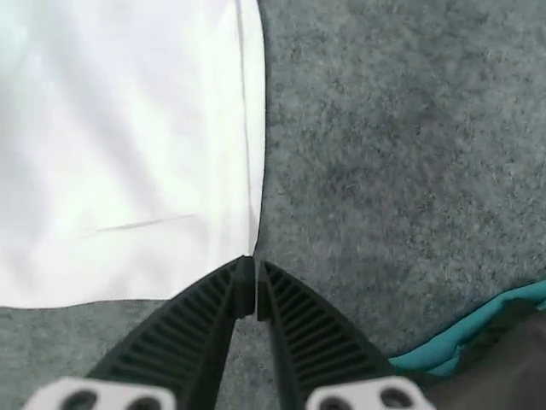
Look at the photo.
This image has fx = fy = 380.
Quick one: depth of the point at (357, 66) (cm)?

20.3 centimetres.

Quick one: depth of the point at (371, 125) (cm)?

20.9 centimetres.

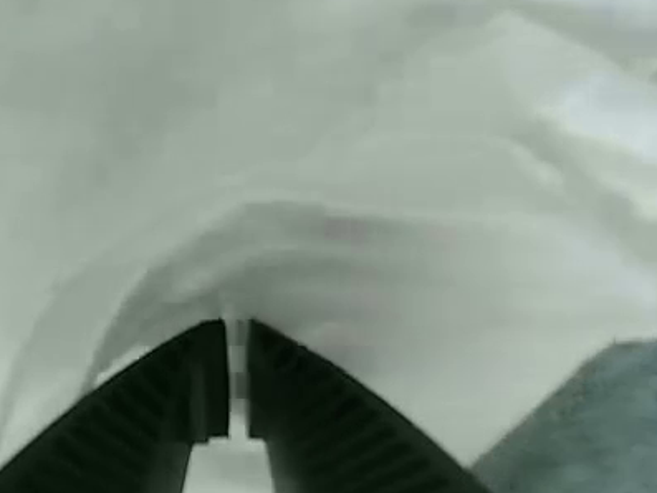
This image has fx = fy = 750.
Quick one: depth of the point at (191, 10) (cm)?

10.5 centimetres.

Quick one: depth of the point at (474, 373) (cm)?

16.7 centimetres.

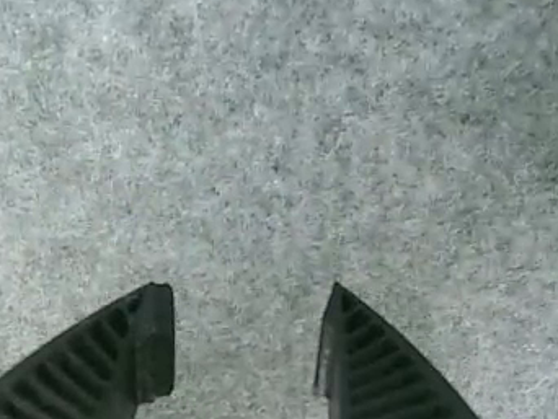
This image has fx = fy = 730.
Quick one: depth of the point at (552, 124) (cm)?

21.7 centimetres.

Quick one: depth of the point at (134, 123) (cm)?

20.9 centimetres.

